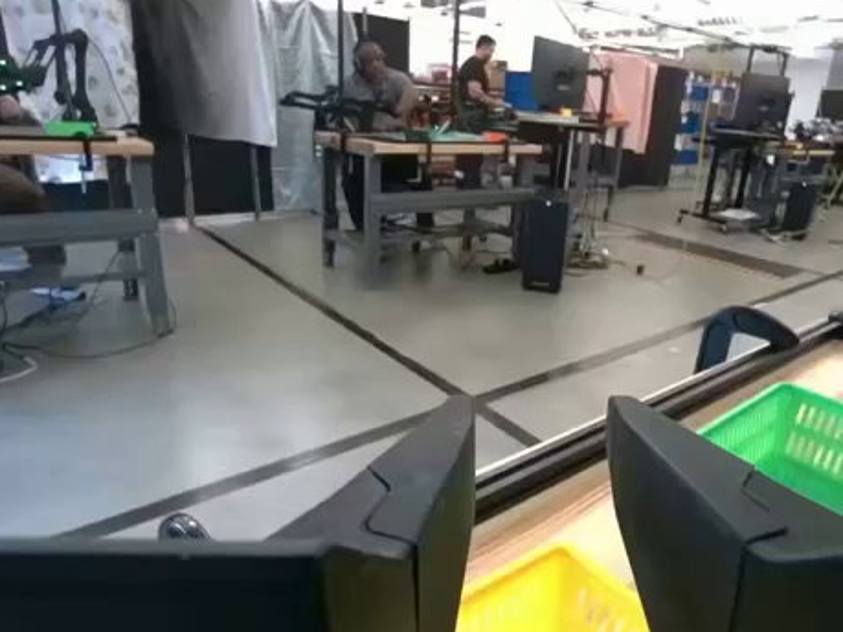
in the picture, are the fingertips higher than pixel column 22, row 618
Yes.

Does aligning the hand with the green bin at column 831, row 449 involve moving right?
Yes.

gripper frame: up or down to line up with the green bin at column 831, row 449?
down

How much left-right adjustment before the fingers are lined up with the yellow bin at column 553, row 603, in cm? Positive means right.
1.6

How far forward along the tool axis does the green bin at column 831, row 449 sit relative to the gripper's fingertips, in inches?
11.1

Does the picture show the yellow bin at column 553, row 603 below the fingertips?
Yes.

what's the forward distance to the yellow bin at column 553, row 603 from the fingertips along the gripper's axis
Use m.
0.109

